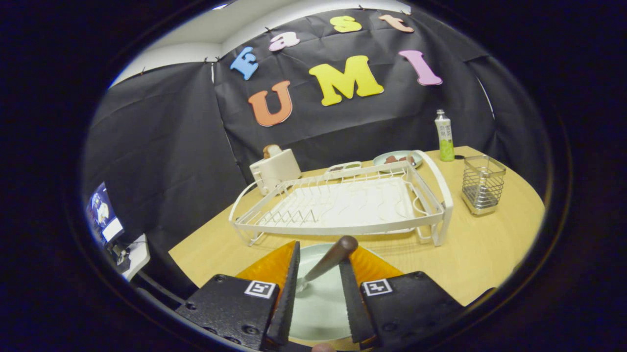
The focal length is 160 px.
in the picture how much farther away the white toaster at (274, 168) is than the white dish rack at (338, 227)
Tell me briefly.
Just about 37.1 centimeters.

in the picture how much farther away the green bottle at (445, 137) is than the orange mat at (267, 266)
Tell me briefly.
Just about 29.9 centimeters.

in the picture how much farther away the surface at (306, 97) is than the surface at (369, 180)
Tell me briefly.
Just about 28.4 centimeters.

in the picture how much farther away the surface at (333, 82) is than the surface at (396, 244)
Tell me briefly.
Just about 46.2 centimeters.

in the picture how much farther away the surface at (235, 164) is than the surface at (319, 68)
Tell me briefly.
Just about 35.0 centimeters.

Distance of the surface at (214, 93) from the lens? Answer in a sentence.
The surface at (214, 93) sits about 81.9 centimeters away.

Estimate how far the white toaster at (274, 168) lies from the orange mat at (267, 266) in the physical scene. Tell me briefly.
Best guess: 52.7 centimeters.

